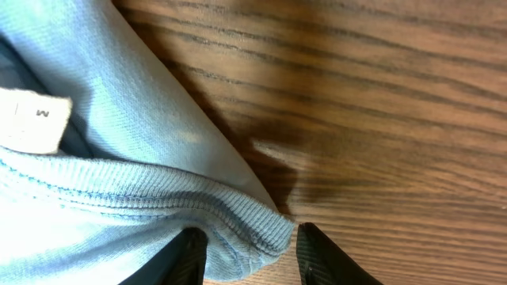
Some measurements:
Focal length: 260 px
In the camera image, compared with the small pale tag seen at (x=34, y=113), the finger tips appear lower.
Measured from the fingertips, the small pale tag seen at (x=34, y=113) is 8 centimetres away.
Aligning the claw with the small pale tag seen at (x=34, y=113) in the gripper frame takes 7 centimetres left and 5 centimetres up.
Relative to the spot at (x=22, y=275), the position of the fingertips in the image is higher.
